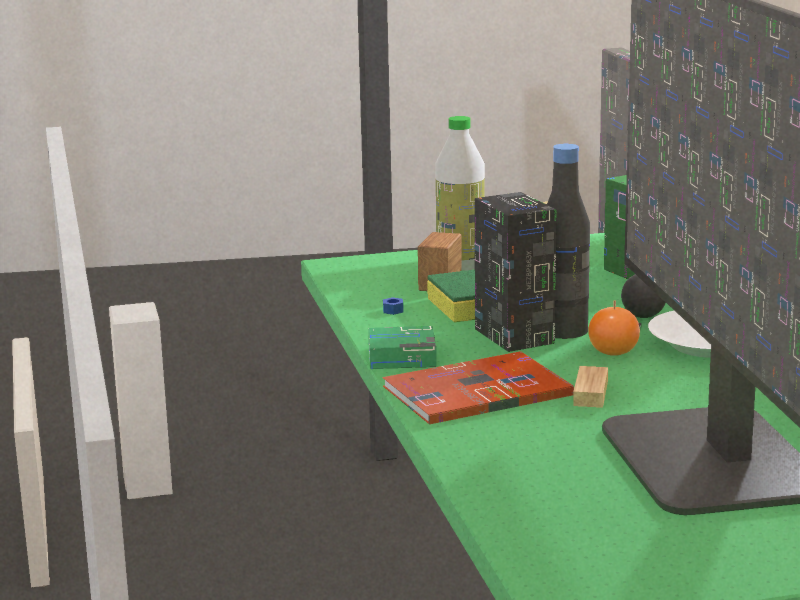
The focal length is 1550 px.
The range from the camera to pixel column 744, row 338 is 4.6 ft.
For pixel column 709, row 30 versus pixel column 273, row 384, closer to the camera is pixel column 709, row 30.
From the look of it, the bottle at column 570, row 245 is 6.0 ft from the camera.
From the look of it, the box at column 402, row 347 is 5.8 ft from the camera.
The ball at column 640, row 298 is at a depth of 6.3 ft.
Relative to the camera, pixel column 479, row 279 sits at a depth of 6.2 ft.
